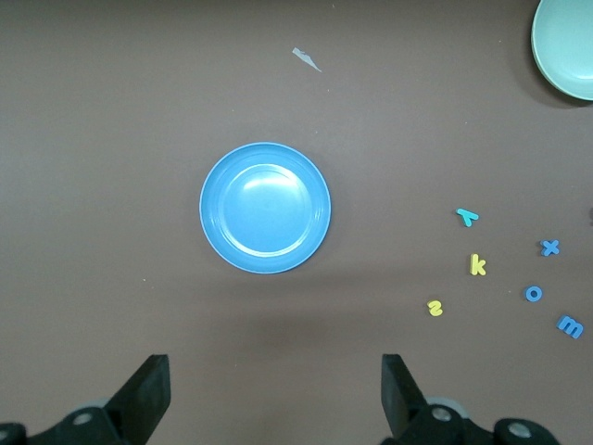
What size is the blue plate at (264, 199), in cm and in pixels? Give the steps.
Actual size: about 19.9 cm
Opposite edges: (219, 161), (312, 254)
Apparent size = sqrt((312 - 219)^2 + (254 - 161)^2) = 132 px
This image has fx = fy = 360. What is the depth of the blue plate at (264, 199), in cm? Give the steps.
Depth = focal length * actual size / apparent size = 360 * 19.9 / 132 = 54.3 cm
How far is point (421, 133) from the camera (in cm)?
55.5
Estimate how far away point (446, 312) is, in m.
0.573
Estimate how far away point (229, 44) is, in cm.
54.9
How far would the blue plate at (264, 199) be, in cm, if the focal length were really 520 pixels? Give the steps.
Depth = focal length * actual size / apparent size = 520 * 19.9 / 132 = 78.4 cm
